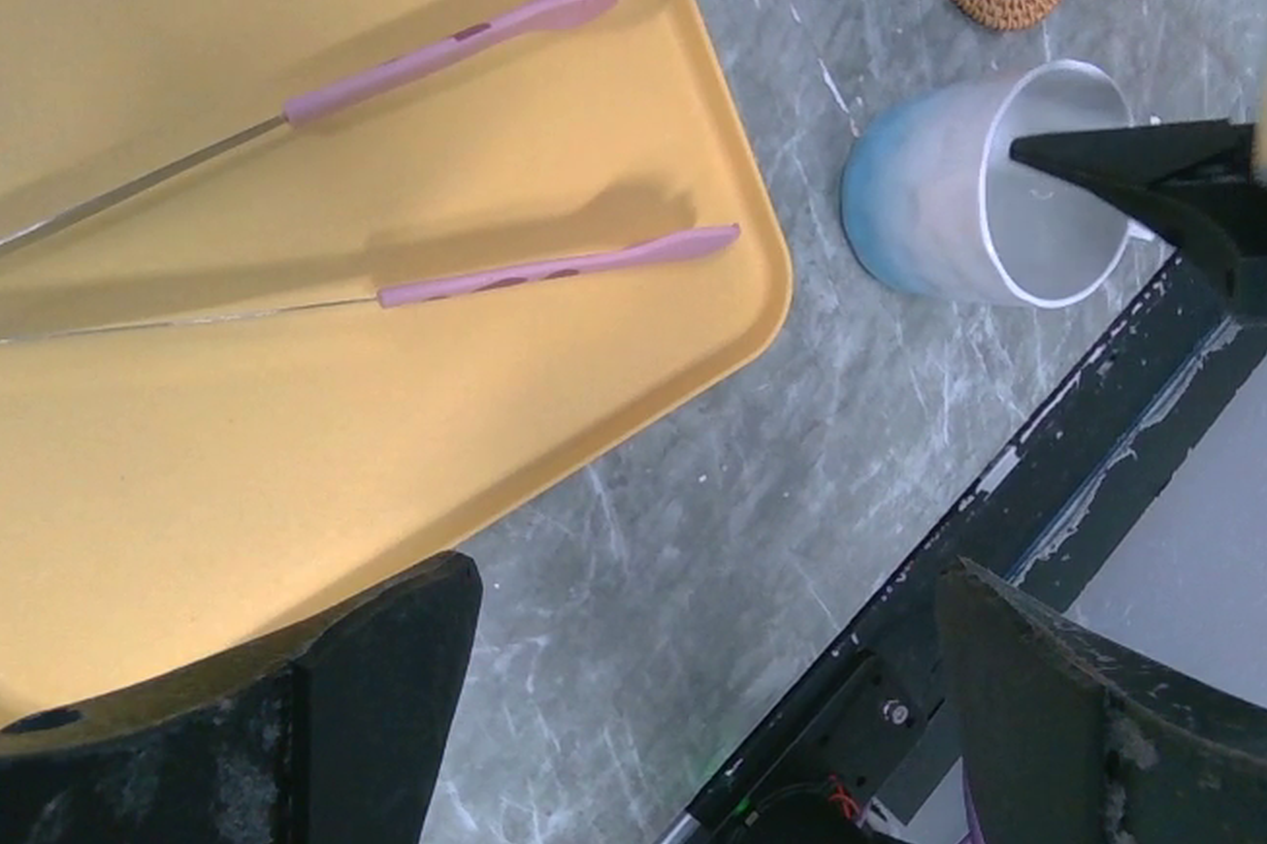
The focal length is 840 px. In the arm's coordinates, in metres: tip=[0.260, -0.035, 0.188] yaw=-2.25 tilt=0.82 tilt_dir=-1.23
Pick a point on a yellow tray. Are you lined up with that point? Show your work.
Yellow tray: pixel (187, 478)
Spot straight below the gripper: (478, 423)
Error right in the image: about -0.092 m
Error up in the image: about -0.010 m
Image right, in the arm's axes = (cos(yaw), sin(yaw)) = (cos(-2.25), sin(-2.25)) = (-0.628, -0.778)
Image up, in the arm's axes = (-sin(yaw), cos(yaw)) = (0.778, -0.628)
Move = error right * image right + error up * image up = -0.092 * (-0.628, -0.778) + (-0.010) * (0.778, -0.628) = (0.050, 0.078) m
Goal = tip + move = (0.260, -0.035) + (0.050, 0.078) = (0.310, 0.043) m
Length of the move = sqrt(0.050^2 + 0.078^2) = 0.093 m
Lined up (within 0.02 m)? 0.093 >= 0.02, so no
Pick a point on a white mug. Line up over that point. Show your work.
White mug: pixel (971, 229)
Spot straight below the gripper: (478, 423)
Error right in the image: about 0.156 m
Error up in the image: about 0.069 m
Image right, in the arm's axes = (cos(yaw), sin(yaw)) = (cos(-2.25), sin(-2.25)) = (-0.628, -0.778)
Image up, in the arm's axes = (-sin(yaw), cos(yaw)) = (0.778, -0.628)
Move = error right * image right + error up * image up = 0.156 * (-0.628, -0.778) + 0.069 * (0.778, -0.628) = (-0.044, -0.165) m
Goal = tip + move = (0.260, -0.035) + (-0.044, -0.165) = (0.216, -0.200) m
Length of the move = sqrt((-0.044)^2 + (-0.165)^2) = 0.171 m
Already lined up (within 0.02 m)? 0.171 >= 0.02, so no
